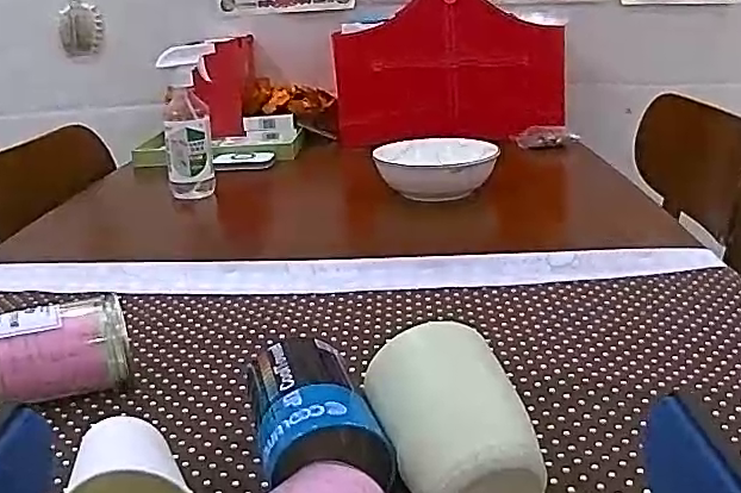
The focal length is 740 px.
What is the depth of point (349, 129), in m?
1.352
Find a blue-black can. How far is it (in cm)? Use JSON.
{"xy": [307, 407], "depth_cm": 36.5}
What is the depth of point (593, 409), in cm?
44.8
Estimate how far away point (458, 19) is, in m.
1.255
